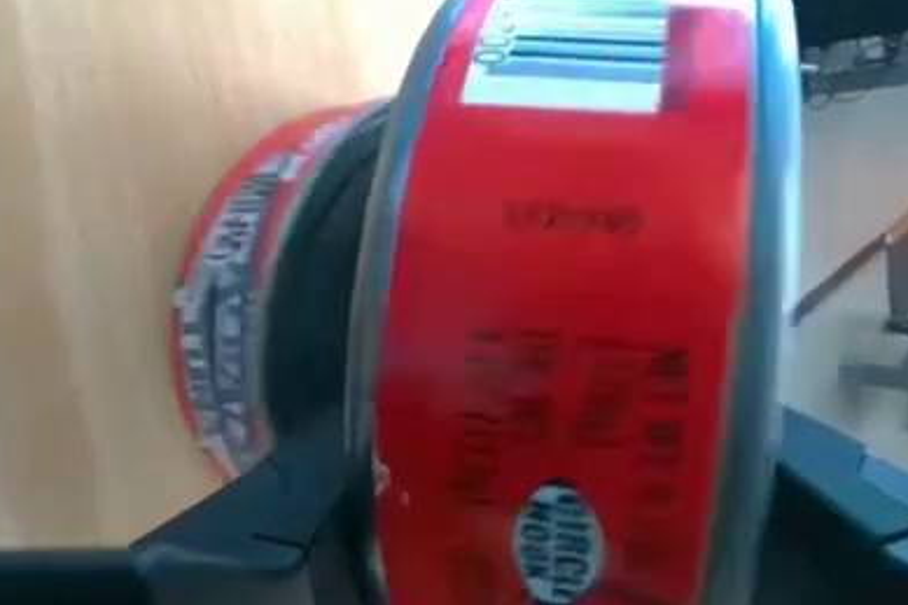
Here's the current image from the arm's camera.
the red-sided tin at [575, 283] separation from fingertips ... 1.8 in
